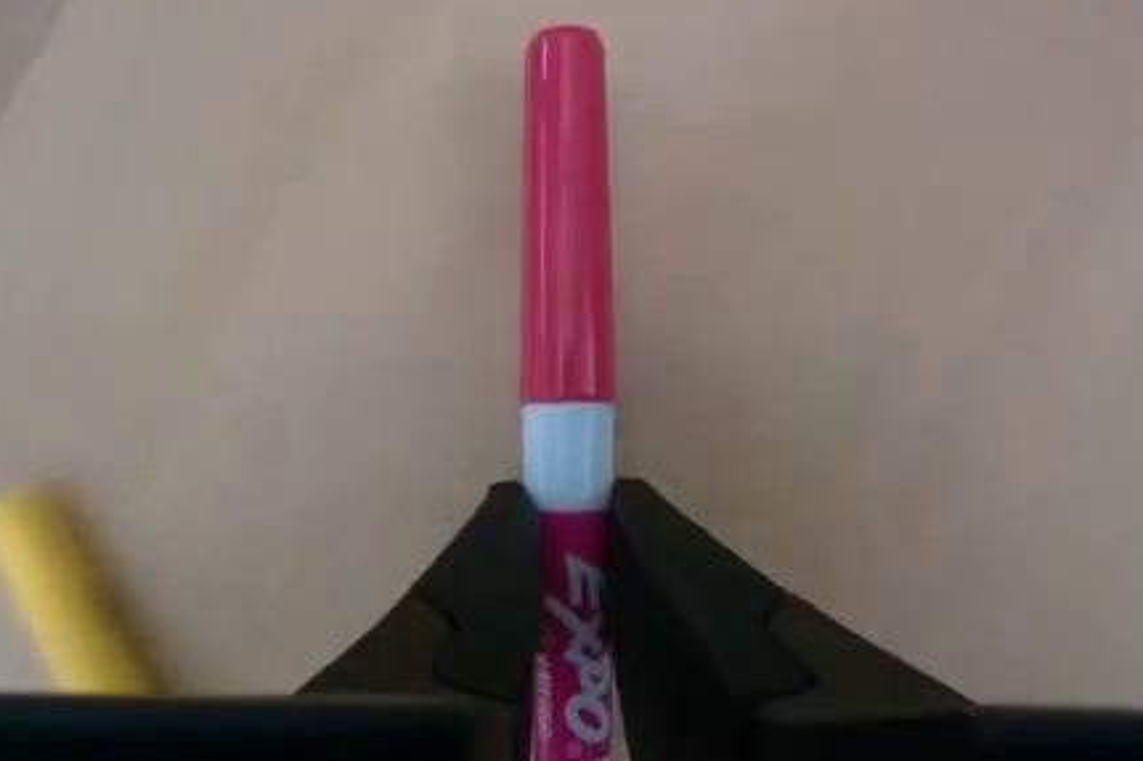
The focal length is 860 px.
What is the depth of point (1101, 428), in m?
0.11
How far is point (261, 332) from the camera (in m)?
0.12
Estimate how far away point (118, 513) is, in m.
0.12
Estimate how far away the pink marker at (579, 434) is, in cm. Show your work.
Physical size ≈ 1.1 cm
Edge pixels: (523, 434), (613, 434)
Apparent size = 613 - 523 = 90 px
Distance from the camera = focal length · physical size / apparent size = 860 · 1.1 / 90 = 10.5 cm
